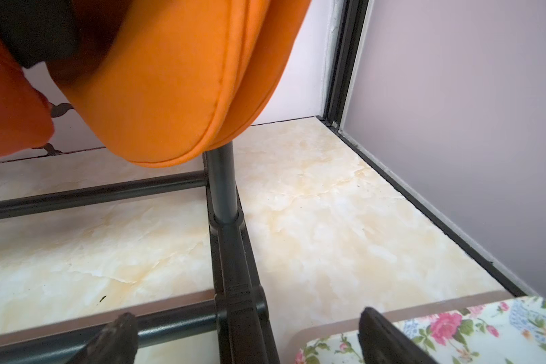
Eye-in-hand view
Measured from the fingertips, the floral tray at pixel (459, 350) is 173 mm away.
